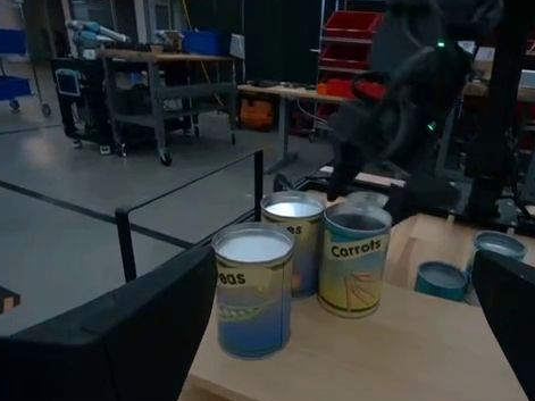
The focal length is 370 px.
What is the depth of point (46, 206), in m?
2.60
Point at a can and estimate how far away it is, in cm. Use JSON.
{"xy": [251, 245], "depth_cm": 30.2}
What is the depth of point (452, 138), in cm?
263.9
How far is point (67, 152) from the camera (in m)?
3.71
